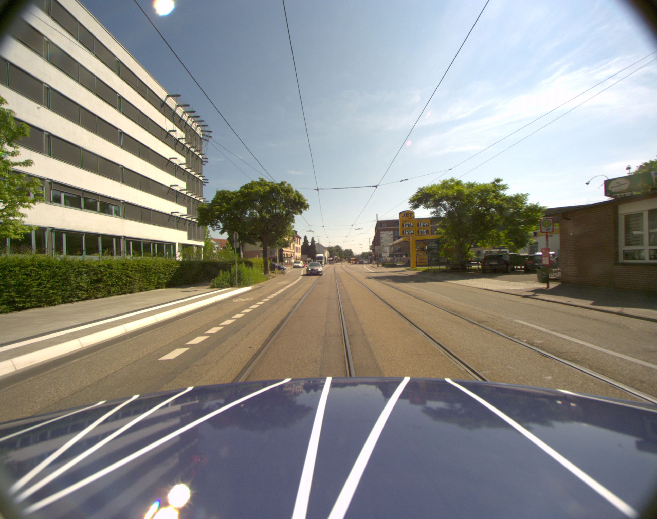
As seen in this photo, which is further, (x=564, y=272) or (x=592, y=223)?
(x=564, y=272)

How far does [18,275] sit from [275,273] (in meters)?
21.0

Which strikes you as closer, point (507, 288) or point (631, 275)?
point (631, 275)

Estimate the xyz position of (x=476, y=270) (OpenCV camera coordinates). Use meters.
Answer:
(13.60, 0.75, 21.33)

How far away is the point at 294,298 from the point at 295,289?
2817 millimetres

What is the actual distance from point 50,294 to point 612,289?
2116 cm

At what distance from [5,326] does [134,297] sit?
515 centimetres

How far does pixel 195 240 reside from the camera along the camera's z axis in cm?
3038

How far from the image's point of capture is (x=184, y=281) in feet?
51.8

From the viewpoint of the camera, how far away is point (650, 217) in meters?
8.19

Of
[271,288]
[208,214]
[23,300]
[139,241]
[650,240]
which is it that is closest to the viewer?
[23,300]

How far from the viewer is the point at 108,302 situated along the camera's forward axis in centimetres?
1007

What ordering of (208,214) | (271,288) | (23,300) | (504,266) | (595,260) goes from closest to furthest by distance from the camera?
(23,300), (595,260), (271,288), (504,266), (208,214)

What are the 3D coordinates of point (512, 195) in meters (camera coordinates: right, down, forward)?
(15.04, -5.47, 18.98)

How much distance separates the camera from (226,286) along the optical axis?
13674 mm

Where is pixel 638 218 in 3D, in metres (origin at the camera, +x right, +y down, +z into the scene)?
(11.39, -1.62, 8.51)

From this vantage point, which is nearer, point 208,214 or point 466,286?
point 466,286

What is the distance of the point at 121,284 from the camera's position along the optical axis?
11080mm

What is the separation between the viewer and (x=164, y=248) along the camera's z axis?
84.2 ft

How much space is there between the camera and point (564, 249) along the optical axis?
10.8m

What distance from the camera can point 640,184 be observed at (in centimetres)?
823

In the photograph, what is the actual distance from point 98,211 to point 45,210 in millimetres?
3781

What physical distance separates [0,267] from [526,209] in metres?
30.9
